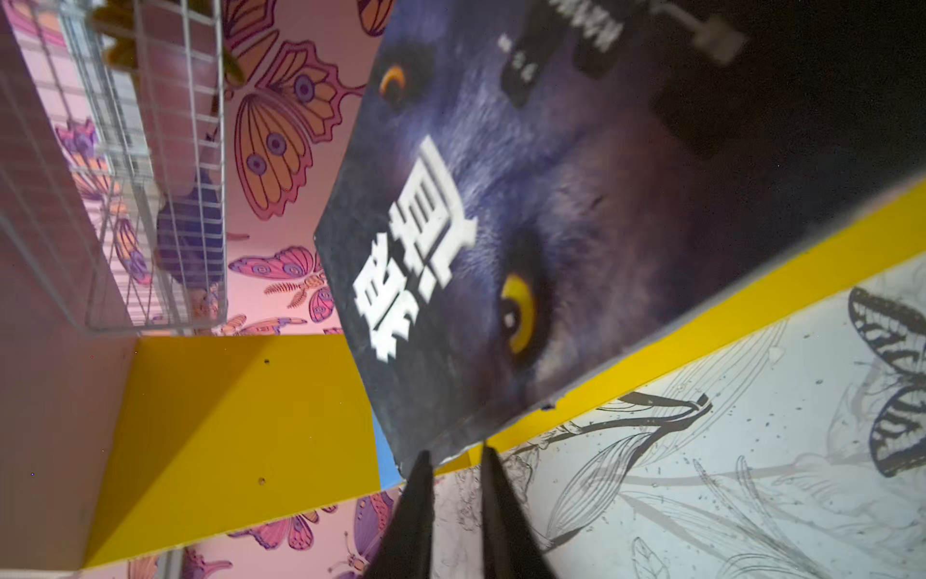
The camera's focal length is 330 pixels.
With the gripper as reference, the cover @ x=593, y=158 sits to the right.
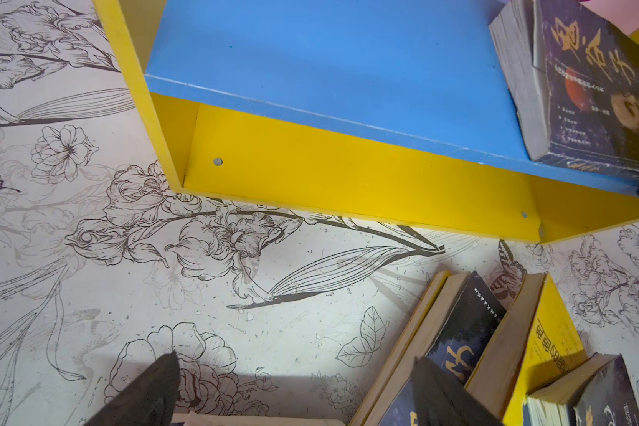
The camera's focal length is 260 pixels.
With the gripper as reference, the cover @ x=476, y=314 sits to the right.
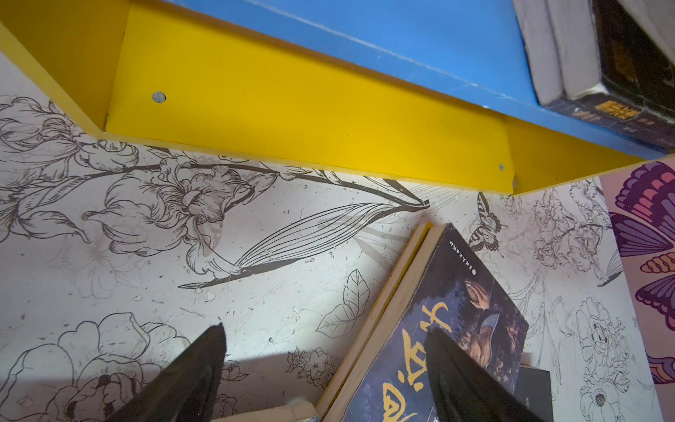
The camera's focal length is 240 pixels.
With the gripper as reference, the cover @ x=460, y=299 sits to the right.
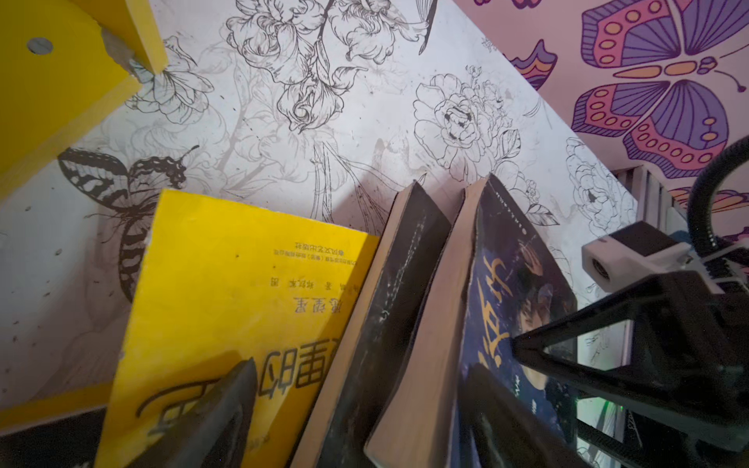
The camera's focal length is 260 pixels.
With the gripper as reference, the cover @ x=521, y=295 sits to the right.
